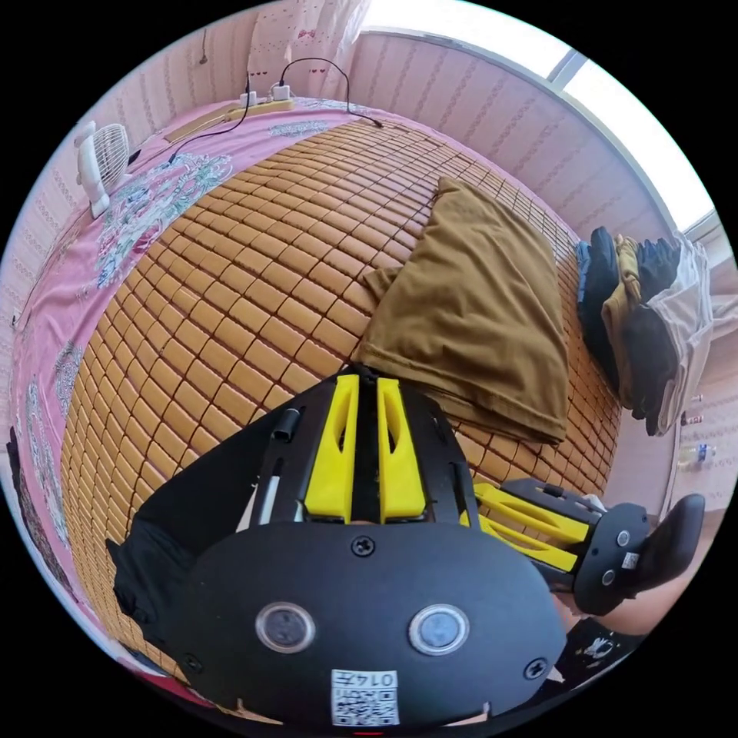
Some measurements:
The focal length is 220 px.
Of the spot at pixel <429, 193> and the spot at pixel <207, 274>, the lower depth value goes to the spot at pixel <207, 274>.
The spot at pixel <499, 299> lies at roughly 18.4 centimetres from the camera.
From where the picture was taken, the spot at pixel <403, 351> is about 17.1 centimetres away.
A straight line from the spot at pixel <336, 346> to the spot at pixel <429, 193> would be 26.9 centimetres long.
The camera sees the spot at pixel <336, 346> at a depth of 17.6 centimetres.
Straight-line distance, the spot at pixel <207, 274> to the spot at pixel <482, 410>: 30.1 centimetres.
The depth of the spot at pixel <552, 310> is 19.5 centimetres.
